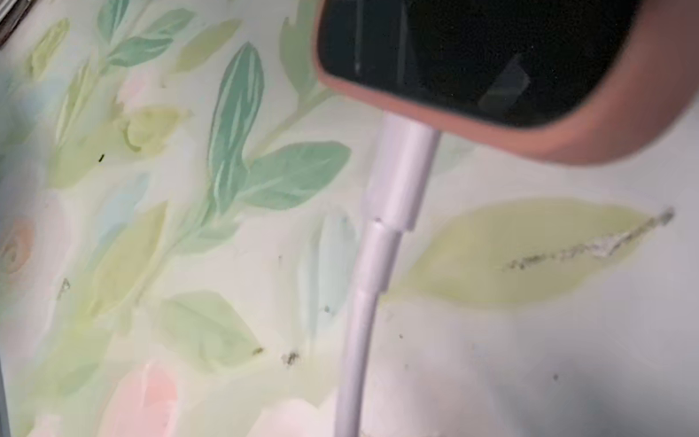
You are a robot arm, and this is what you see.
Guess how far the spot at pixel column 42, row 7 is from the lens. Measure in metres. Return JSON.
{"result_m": 0.331}
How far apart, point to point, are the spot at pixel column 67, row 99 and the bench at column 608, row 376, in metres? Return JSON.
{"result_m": 0.256}
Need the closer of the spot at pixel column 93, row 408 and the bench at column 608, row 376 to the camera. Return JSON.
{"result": "bench at column 608, row 376"}
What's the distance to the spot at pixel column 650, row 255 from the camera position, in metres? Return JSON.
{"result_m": 0.139}
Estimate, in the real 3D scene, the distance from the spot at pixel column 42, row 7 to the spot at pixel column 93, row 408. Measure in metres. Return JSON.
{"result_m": 0.240}
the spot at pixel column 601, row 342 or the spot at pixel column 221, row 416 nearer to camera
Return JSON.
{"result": "spot at pixel column 601, row 342"}
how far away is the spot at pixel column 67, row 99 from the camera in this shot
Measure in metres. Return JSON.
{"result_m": 0.280}
